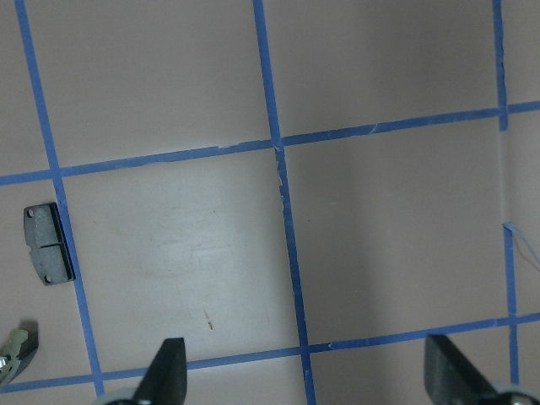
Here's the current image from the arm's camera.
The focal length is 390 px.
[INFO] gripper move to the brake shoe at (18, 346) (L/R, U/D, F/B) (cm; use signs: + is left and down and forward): 29, 12, 25
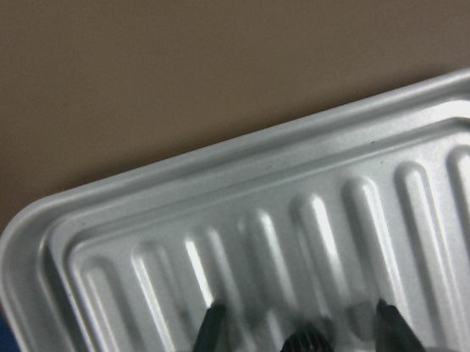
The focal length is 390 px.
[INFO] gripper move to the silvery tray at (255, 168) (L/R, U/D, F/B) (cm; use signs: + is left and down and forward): 2, -6, -1
